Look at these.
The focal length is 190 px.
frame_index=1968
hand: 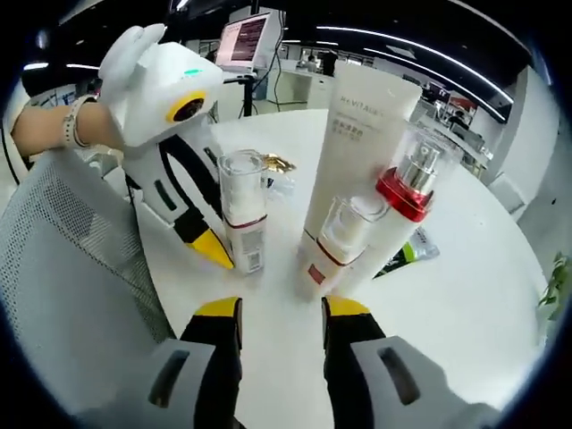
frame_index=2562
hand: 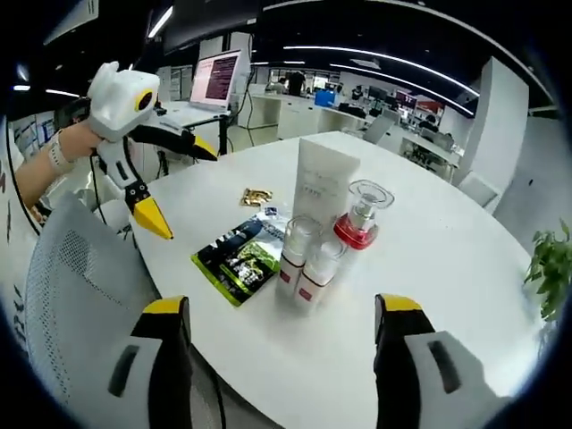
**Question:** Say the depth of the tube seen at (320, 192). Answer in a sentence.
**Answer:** Looking through the camera, the tube seen at (320, 192) is about 0.172 m away.

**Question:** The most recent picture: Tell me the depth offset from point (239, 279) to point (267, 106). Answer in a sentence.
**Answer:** Behind point (239, 279), at a greater camera distance, sits point (267, 106), by 3.005 m.

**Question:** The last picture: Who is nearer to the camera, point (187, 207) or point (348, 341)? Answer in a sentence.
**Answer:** Between point (187, 207) and point (348, 341), the one closer to the camera is point (348, 341).

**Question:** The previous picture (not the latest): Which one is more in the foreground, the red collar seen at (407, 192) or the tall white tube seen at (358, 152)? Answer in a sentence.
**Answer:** Of the red collar seen at (407, 192) and the tall white tube seen at (358, 152), the camera is closer to the red collar.

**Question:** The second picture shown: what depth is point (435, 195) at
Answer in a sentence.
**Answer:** Point (435, 195) is at a depth of 0.564 m.

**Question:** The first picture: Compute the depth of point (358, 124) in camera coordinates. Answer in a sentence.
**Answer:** The distance from the camera to point (358, 124) is 0.103 m.

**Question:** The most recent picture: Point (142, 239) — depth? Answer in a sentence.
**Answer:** The depth of point (142, 239) is 0.274 m.

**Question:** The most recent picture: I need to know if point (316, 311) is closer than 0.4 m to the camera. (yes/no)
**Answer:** yes

